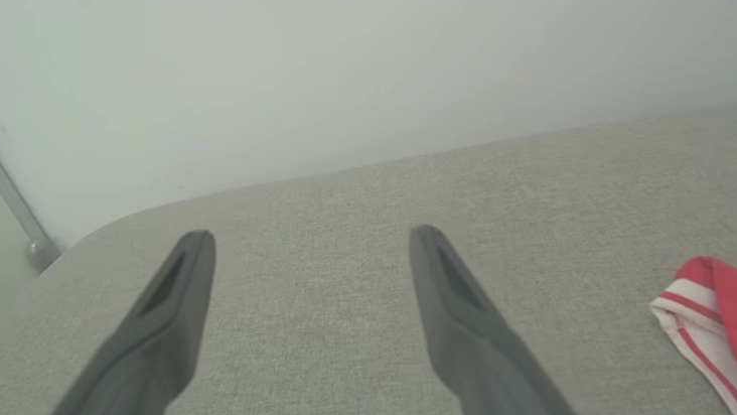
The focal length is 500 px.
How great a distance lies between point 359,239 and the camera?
1.182 ft

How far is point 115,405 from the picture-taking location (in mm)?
68

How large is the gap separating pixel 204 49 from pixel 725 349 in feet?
2.024

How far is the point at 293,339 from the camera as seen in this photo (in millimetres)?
281

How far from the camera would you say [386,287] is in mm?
306

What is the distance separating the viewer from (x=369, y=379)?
249 mm

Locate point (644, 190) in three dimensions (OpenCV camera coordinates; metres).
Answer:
(0.183, -0.011, 0.335)

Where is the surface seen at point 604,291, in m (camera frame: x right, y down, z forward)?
(0.124, 0.044, 0.264)

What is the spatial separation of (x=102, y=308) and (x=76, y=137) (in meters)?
0.467

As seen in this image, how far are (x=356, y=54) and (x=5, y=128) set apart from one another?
558 millimetres

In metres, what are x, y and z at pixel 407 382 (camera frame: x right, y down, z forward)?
(0.019, 0.086, 0.242)

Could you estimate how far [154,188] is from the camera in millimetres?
753

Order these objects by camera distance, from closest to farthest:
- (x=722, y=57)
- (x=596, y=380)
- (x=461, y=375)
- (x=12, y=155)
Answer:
(x=461, y=375), (x=596, y=380), (x=722, y=57), (x=12, y=155)

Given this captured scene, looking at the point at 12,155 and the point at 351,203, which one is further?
the point at 12,155

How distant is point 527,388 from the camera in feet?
0.221

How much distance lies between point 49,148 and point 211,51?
32.5cm

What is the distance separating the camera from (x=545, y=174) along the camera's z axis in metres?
0.386

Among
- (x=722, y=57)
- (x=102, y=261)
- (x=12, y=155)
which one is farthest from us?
(x=12, y=155)

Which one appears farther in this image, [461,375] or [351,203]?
[351,203]

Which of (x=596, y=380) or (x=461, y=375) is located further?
(x=596, y=380)

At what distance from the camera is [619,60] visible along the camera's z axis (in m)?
0.603

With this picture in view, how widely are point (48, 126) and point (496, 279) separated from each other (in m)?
0.717

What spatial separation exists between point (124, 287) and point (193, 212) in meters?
0.126
